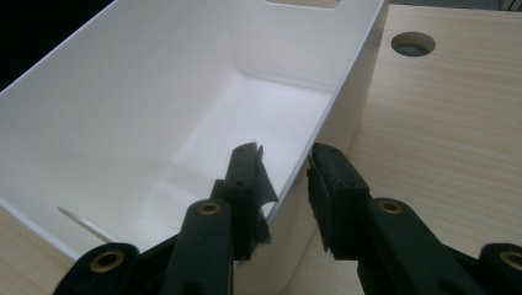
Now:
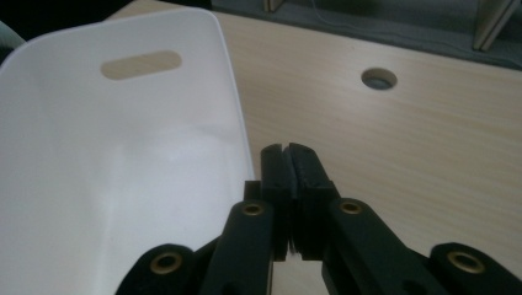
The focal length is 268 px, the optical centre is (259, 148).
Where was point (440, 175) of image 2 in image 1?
[503, 148]
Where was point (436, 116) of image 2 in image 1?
[488, 79]
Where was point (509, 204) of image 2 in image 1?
out of view
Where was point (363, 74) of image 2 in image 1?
[394, 41]
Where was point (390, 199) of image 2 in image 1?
[444, 181]
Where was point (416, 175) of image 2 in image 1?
[473, 150]
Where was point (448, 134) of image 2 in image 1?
[507, 99]
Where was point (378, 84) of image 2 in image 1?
[411, 50]
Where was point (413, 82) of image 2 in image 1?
[454, 44]
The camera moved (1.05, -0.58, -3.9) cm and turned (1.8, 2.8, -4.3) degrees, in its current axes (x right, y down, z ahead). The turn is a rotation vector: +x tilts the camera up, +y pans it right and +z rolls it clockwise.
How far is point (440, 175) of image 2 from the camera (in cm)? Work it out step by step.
In image 1: (503, 148)
Lens distortion: small
Corrected for the turn = (503, 148) rotated by (-1.8, -2.8, 4.3) degrees = (479, 173)
Disparity in x = 479 - 440 = 39 px
Pixels from centre = 479 - 259 = 220 px
Depth = (focal length · move right - pixels from centre · move ahead) / disparity = (268 · 1.05 - 220 · (-3.9)) / 39 = (281.4 - (-858)) / 39 = 1139.4 / 39 = 29.2 cm
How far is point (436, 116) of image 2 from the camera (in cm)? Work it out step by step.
In image 1: (488, 79)
Lens distortion: small
Corrected for the turn = (488, 79) rotated by (-1.8, -2.8, 4.3) degrees = (469, 106)
Disparity in x = 469 - 436 = 33 px
Pixels from centre = 469 - 259 = 210 px
Depth = (focal length · move right - pixels from centre · move ahead) / disparity = (268 · 1.05 - 210 · (-3.9)) / 33 = (281.4 - (-819)) / 33 = 1100.4 / 33 = 33.3 cm
